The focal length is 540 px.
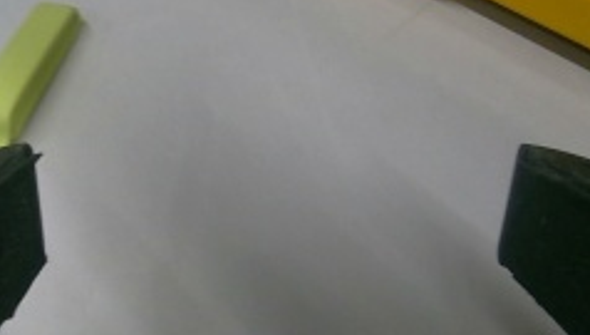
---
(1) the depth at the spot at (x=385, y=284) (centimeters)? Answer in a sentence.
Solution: The estimated depth of the spot at (x=385, y=284) from the camera is 13.5cm.
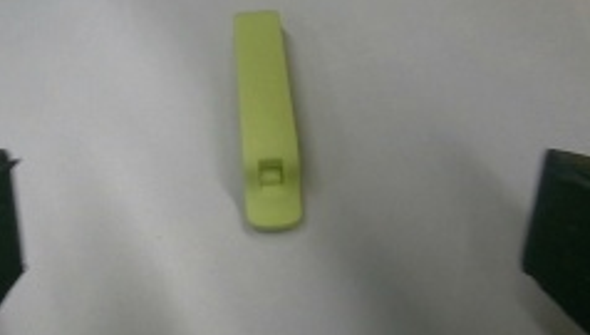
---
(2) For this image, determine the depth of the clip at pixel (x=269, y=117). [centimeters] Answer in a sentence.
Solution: The camera sees the clip at pixel (x=269, y=117) at a depth of 13.2cm.
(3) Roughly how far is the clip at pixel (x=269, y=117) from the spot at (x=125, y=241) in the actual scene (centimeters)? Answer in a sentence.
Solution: The segment joining the clip at pixel (x=269, y=117) and the spot at (x=125, y=241) has a length of 4.6cm.
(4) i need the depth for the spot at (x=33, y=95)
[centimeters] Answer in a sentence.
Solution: The spot at (x=33, y=95) is at a depth of 14.4cm.
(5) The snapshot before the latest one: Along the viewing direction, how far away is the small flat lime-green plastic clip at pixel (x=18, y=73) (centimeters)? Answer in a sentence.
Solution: The distance from the camera to the small flat lime-green plastic clip at pixel (x=18, y=73) is 14.5cm.
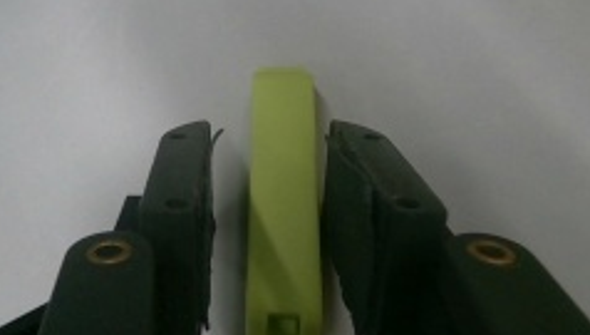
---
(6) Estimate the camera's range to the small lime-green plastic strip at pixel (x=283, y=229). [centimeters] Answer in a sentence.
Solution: The small lime-green plastic strip at pixel (x=283, y=229) is at a depth of 8.7cm.
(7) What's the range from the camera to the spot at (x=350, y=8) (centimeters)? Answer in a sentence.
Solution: By my estimate, the spot at (x=350, y=8) is 13.7cm from the camera.
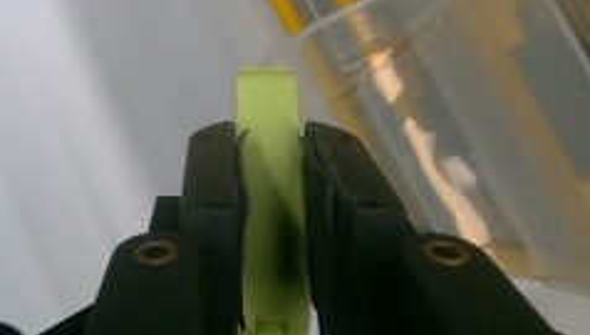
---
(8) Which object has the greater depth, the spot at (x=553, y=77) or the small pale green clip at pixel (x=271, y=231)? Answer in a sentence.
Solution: In this photo, of the spot at (x=553, y=77) and the small pale green clip at pixel (x=271, y=231), the more distant one is the spot at (x=553, y=77).
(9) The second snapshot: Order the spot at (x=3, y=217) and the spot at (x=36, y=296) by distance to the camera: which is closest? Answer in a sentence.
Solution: The spot at (x=3, y=217) and the spot at (x=36, y=296) differ in depth, and the closer of them is the spot at (x=3, y=217).
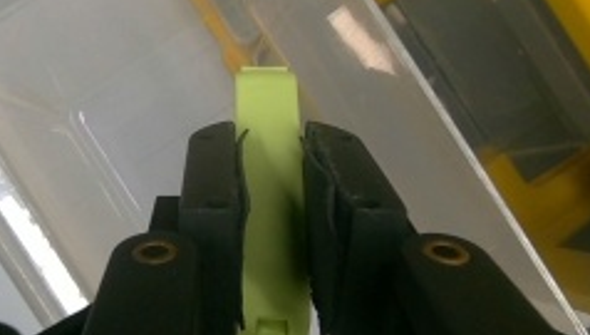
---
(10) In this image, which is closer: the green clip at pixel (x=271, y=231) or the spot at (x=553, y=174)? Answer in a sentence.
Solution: Between the green clip at pixel (x=271, y=231) and the spot at (x=553, y=174), the lens is nearest to the green clip at pixel (x=271, y=231).
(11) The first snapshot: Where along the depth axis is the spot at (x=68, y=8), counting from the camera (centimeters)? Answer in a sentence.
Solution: From where the picture was taken, the spot at (x=68, y=8) is about 16.8cm away.
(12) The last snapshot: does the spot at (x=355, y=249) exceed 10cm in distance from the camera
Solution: No
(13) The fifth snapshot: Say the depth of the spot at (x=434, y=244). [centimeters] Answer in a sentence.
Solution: From where the picture was taken, the spot at (x=434, y=244) is about 7.7cm away.
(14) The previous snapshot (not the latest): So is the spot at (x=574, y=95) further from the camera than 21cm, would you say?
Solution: No
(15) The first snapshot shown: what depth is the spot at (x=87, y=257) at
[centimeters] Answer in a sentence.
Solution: The photo places the spot at (x=87, y=257) at a depth of 12.7cm.
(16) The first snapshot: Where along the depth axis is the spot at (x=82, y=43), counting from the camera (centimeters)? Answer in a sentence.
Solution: Seen from the camera, the spot at (x=82, y=43) lies at a depth of 17.1cm.
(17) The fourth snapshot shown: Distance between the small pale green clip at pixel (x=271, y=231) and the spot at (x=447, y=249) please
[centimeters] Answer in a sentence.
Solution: The direct distance between the small pale green clip at pixel (x=271, y=231) and the spot at (x=447, y=249) works out to 3.2cm.
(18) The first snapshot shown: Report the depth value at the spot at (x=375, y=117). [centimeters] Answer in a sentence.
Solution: From where the picture was taken, the spot at (x=375, y=117) is about 16.8cm away.
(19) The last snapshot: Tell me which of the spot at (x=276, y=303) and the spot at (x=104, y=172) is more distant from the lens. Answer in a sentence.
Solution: As for the spot at (x=276, y=303) and the spot at (x=104, y=172), the farther away is the spot at (x=104, y=172).
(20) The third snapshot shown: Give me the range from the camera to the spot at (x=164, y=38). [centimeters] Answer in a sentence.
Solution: By my estimate, the spot at (x=164, y=38) is 12.9cm from the camera.
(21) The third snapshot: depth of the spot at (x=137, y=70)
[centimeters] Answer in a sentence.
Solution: The spot at (x=137, y=70) appears at a camera distance of 12.4cm.
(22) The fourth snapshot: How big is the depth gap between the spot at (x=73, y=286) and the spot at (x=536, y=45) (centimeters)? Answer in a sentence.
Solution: How much farther the spot at (x=73, y=286) is than the spot at (x=536, y=45) from the camera: 22.7cm.
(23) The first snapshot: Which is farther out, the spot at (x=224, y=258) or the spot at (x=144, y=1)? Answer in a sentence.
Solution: Depth comparison of the spot at (x=224, y=258) and the spot at (x=144, y=1): the farther is the spot at (x=144, y=1).
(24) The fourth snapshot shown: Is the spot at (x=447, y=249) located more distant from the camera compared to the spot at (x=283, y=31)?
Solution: No
